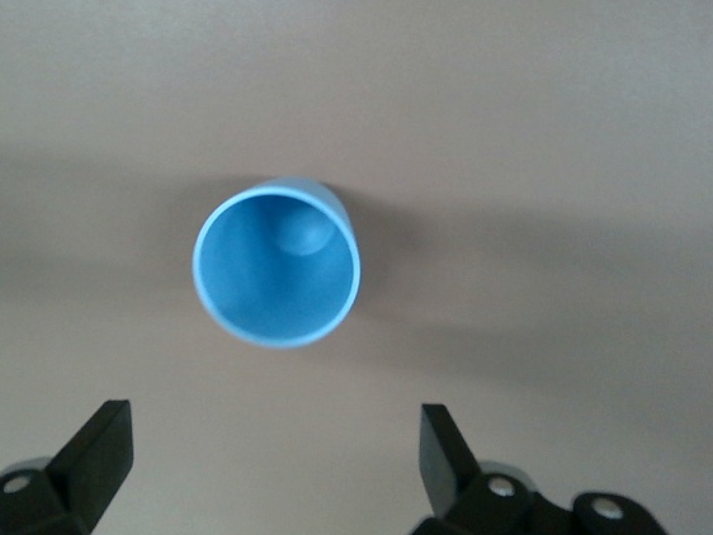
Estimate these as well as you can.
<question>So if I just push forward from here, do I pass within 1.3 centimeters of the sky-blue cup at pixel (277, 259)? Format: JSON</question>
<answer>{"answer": false}</answer>
